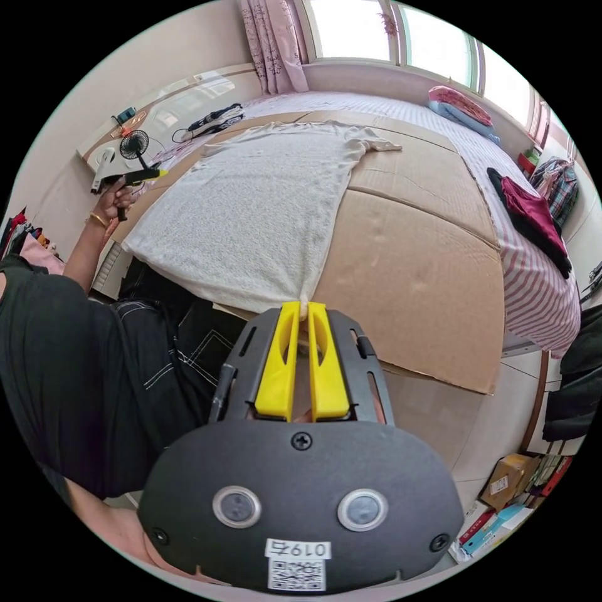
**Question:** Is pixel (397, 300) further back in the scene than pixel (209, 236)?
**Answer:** no

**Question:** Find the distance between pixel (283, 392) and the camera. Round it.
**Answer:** 6 centimeters

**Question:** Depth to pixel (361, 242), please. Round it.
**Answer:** 24 centimeters

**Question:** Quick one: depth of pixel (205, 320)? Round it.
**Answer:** 26 centimeters

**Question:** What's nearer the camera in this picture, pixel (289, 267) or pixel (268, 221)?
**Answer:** pixel (289, 267)

